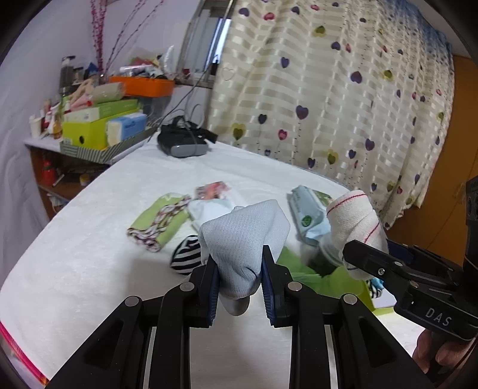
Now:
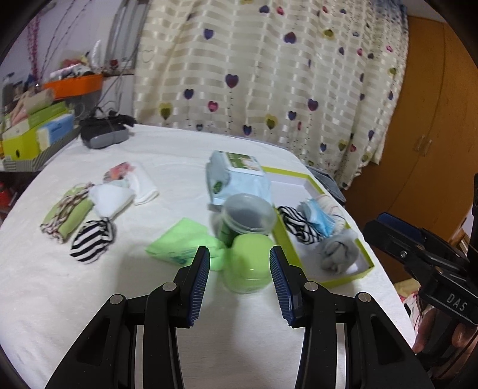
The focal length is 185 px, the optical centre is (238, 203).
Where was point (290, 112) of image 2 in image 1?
[350, 151]
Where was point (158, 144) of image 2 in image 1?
[238, 166]
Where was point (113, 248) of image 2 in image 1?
hidden
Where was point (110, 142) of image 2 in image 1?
[190, 153]
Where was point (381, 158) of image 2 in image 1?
[423, 202]
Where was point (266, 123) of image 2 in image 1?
[328, 158]
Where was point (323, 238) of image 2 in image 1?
hidden
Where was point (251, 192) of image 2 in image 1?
hidden
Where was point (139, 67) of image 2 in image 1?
[218, 83]
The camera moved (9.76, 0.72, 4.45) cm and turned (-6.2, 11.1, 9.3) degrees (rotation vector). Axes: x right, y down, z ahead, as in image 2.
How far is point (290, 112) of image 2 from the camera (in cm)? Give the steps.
In image 1: (350, 151)
Lens distortion: too large to triangulate
Depth ≈ 73.6 cm
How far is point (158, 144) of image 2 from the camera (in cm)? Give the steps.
In image 1: (238, 166)
Lens distortion: too large to triangulate
Depth ≈ 44.6 cm
